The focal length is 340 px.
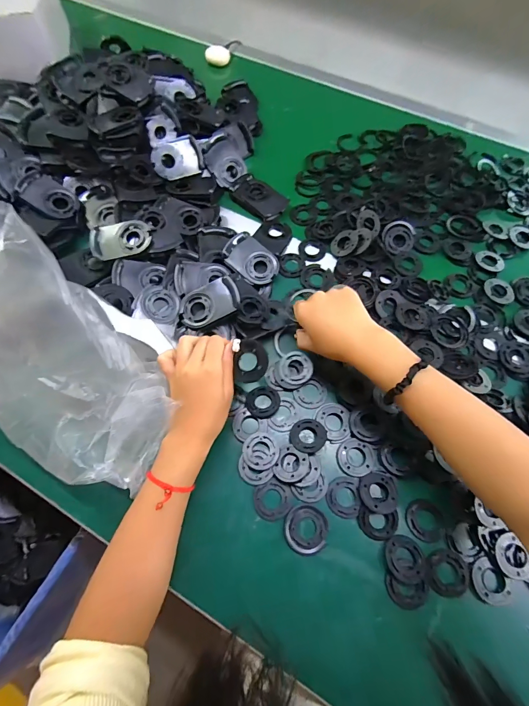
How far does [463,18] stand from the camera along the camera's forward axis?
53.67 inches

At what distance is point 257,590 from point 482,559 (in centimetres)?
24.7

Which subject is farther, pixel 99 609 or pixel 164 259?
pixel 164 259

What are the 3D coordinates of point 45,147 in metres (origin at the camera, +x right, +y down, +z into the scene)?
(-0.338, -0.317, 0.518)

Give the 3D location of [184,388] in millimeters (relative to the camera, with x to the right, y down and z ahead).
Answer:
(-86, 38, 360)

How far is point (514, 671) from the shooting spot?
0.307m

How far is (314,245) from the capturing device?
0.537 metres

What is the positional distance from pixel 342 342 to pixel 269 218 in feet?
0.965

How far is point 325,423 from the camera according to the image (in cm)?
42.4

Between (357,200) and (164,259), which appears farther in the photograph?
(357,200)

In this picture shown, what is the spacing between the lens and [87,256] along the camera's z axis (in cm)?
50.9

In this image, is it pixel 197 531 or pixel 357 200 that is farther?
pixel 357 200

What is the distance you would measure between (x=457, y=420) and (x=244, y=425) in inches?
9.28

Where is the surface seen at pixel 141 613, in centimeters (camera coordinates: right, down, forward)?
(-12.3, 26.0, 33.5)

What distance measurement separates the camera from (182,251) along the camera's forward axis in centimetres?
49.9

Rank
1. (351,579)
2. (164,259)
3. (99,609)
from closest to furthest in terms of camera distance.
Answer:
1. (99,609)
2. (351,579)
3. (164,259)

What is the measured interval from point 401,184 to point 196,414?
0.547 m

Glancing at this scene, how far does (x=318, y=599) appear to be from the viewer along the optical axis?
0.357 meters

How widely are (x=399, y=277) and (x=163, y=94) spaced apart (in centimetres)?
51.6

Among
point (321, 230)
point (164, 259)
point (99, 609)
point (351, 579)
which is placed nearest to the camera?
point (99, 609)

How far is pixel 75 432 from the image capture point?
0.353 metres

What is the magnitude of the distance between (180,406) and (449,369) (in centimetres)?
34.3

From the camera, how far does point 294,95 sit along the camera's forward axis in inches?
27.42
